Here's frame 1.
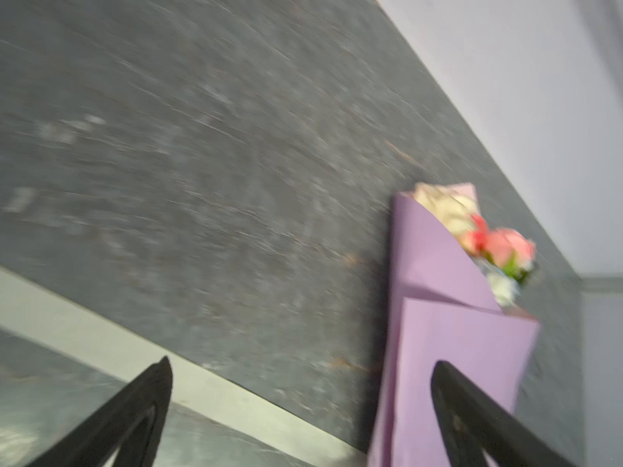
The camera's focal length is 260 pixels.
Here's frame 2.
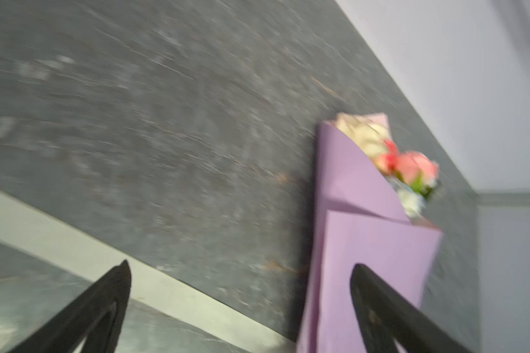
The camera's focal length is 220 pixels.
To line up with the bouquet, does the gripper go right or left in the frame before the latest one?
right
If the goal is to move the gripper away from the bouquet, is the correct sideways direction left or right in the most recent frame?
left
